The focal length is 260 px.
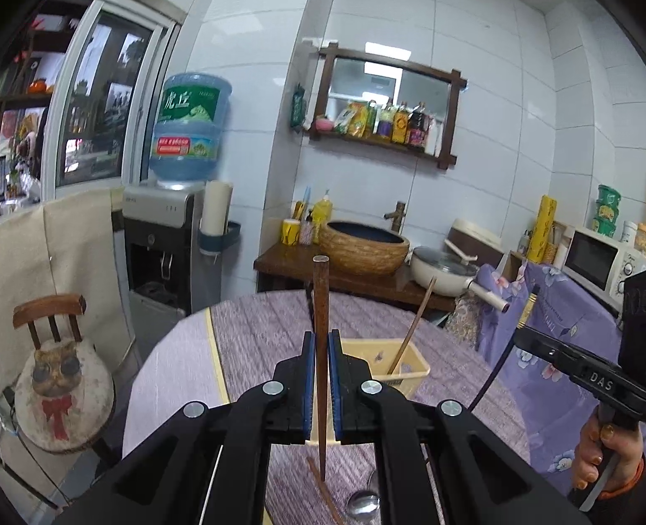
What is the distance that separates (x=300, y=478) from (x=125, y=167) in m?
1.068

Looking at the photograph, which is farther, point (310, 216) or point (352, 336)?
point (310, 216)

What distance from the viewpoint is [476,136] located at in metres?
1.063

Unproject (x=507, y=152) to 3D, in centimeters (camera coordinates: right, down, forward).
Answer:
(101.5, -61.9, 105.0)

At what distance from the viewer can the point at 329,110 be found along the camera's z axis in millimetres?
1150

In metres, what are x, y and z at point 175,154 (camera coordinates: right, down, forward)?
(-0.469, -0.351, 0.673)

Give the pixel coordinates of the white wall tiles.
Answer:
(479, 53)

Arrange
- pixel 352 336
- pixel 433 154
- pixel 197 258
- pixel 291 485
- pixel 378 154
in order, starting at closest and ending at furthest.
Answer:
pixel 291 485, pixel 352 336, pixel 197 258, pixel 433 154, pixel 378 154

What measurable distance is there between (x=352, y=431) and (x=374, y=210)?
1276 mm

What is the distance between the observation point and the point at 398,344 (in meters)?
0.335

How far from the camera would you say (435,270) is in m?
0.865

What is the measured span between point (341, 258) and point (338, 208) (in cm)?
42.8

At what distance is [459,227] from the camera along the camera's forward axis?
1.073 meters

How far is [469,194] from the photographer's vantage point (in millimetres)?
1169

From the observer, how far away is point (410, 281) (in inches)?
39.57

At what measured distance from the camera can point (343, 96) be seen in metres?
1.112

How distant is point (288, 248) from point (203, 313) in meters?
0.624
